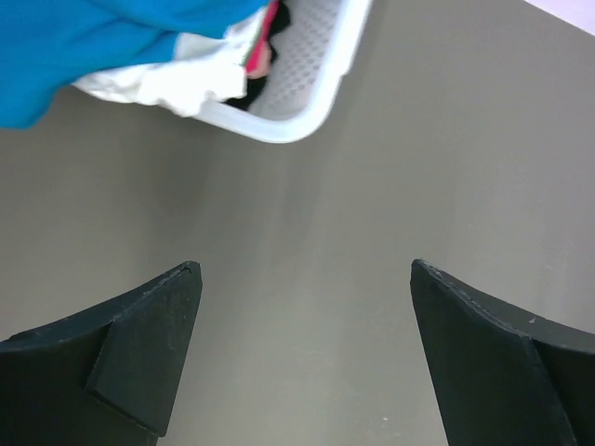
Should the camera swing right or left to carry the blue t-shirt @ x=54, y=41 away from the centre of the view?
Right
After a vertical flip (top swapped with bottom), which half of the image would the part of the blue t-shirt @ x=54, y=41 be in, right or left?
Left
